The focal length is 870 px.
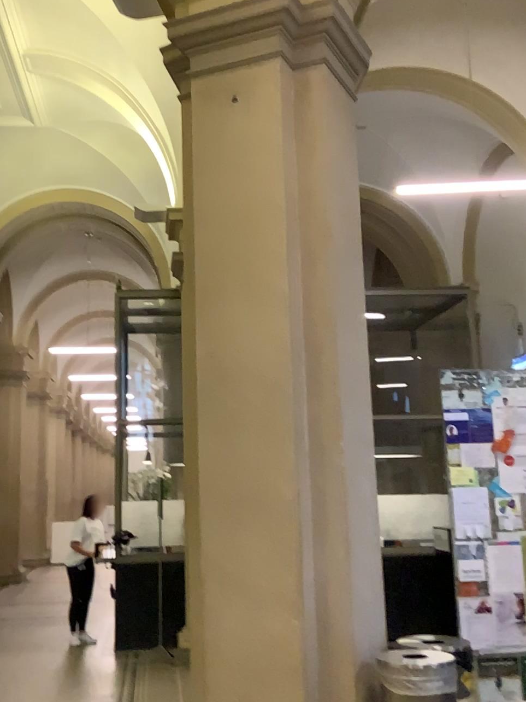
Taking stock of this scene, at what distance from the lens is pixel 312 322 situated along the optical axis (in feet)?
15.1

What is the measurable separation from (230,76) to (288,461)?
2089mm

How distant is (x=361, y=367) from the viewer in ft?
15.7

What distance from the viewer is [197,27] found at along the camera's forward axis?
4.74 meters

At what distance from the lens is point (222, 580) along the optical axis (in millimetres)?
4354

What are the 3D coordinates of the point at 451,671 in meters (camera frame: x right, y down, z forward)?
(0.87, 1.48, 4.16)

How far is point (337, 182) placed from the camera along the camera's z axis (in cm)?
496

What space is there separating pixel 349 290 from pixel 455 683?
6.66ft

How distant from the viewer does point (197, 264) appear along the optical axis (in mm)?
4707

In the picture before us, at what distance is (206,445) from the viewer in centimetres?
453

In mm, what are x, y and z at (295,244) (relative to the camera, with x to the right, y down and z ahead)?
(173, -555, 4554)

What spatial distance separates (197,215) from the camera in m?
4.71

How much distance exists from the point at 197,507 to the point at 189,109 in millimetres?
2168

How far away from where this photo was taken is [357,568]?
4.55 m

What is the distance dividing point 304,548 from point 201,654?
0.77m

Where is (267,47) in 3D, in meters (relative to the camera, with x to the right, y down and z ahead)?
(0.03, -1.65, 4.70)
